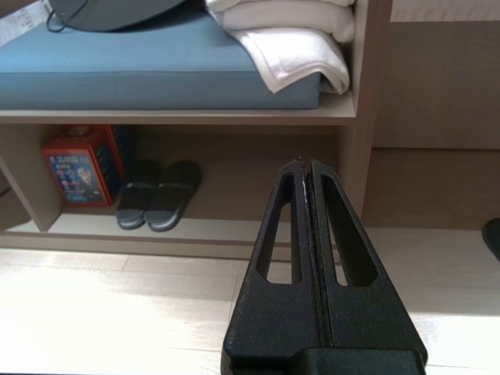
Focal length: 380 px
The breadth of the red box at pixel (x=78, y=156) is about 158 millimetres.
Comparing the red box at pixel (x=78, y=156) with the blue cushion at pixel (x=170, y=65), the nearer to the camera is the blue cushion.
